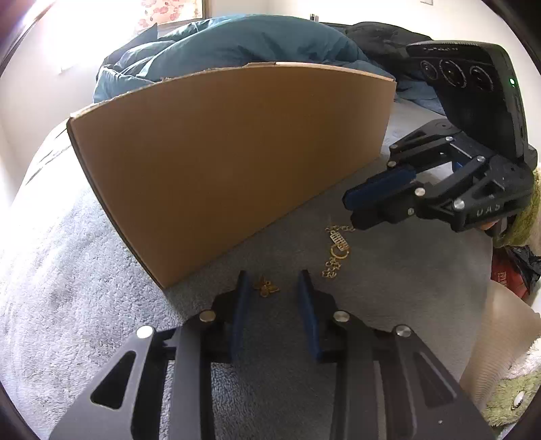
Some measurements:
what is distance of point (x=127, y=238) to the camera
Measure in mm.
79
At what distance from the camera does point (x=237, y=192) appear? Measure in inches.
4.4
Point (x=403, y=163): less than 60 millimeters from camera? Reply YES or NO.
NO
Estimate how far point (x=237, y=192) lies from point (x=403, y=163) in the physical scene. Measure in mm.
117
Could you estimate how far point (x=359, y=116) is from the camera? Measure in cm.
15.0
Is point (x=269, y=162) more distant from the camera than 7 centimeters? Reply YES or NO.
YES
